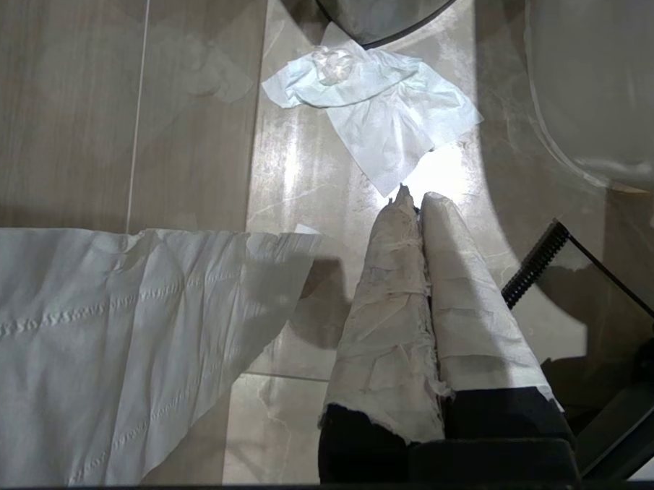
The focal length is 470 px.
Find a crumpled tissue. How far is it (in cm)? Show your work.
Position in the image: (380, 108)
Endpoints: (314, 51), (431, 150)
Span in pixels = sqrt((431 - 314)**2 + (150 - 51)**2) = 153 px
Physical span ~ 19.8 cm
Depth = focal length * physical span / span in pixels = 470 * 19.8 / 153 = 60.8 cm
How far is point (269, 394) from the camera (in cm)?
61.9
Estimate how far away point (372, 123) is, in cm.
61.3
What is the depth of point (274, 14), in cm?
61.6
